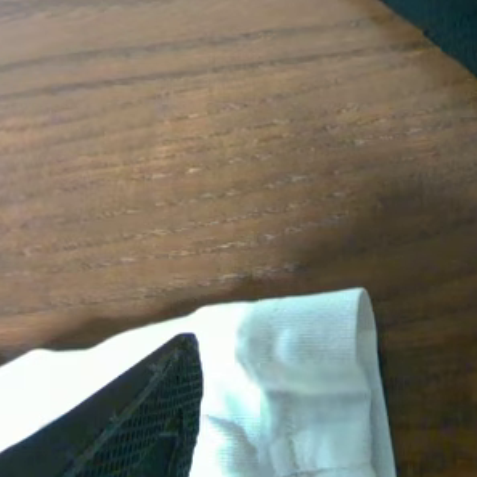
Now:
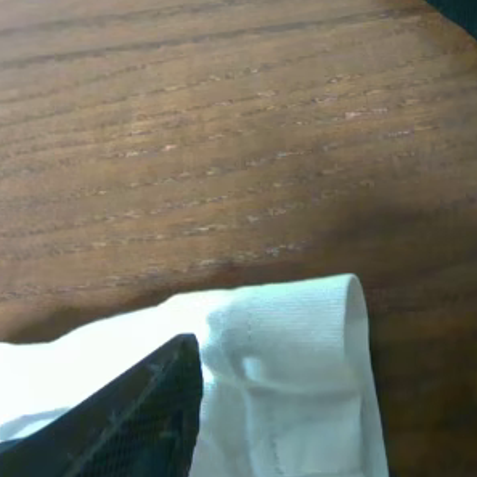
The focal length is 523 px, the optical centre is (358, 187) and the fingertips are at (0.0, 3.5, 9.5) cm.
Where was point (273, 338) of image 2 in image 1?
[291, 346]
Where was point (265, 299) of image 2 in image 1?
[284, 311]
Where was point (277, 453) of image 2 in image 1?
[293, 450]
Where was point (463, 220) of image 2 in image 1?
[462, 239]
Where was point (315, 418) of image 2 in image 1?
[328, 418]
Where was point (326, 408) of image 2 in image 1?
[339, 409]
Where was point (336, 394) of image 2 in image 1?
[348, 396]
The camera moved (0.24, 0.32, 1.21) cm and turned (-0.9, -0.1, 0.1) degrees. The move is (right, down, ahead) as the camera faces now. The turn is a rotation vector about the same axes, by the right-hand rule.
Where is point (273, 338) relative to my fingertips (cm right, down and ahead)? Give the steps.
Same point in image 1: (291, 346)
Lens distortion: small
Corrected for the turn = (291, 346) rotated by (0.9, 0.1, -0.1) degrees = (293, 337)
Shift in x = 293 - 273 = 20 px
Pixels from centre = 293 - 358 = -65 px
Depth = (focal length · move right - pixels from centre · move ahead) / shift = (523 · 0.24 - (-65) · 1.21) / 20 = (125.52 - (-78.65)) / 20 = 204.17 / 20 = 10.2 cm
Right of the camera = (x - centre x) · depth / focal length = (273 - 358) · 10.2 / 523 = -1.7 cm
Down from the camera = (y - centre y) · depth / focal length = (338 - 187) · 10.2 / 523 = 2.9 cm
From the fingertips = (right, down, depth) - fingertips = (-1.7, 2.9, 10.2) - (0.0, 3.5, 9.5) = (-1.7, -0.6, 0.7) cm
Between the fingers? maybe
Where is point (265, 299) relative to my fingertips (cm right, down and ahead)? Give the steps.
Same point in image 1: (284, 311)
Lens distortion: small
Corrected for the turn = (284, 311) rotated by (0.9, 0.1, -0.1) degrees = (285, 302)
Shift in x = 285 - 265 = 20 px
Pixels from centre = 285 - 358 = -73 px
Depth = (focal length · move right - pixels from centre · move ahead) / shift = (523 · 0.24 - (-73) · 1.21) / 20 = (125.52 - (-88.33)) / 20 = 213.85 / 20 = 10.7 cm
Right of the camera = (x - centre x) · depth / focal length = (265 - 358) · 10.7 / 523 = -1.9 cm
Down from the camera = (y - centre y) · depth / focal length = (299 - 187) · 10.7 / 523 = 2.3 cm
From the fingertips = (right, down, depth) - fingertips = (-1.9, 2.3, 10.7) - (0.0, 3.5, 9.5) = (-1.9, -1.2, 1.2) cm
Between the fingers? no
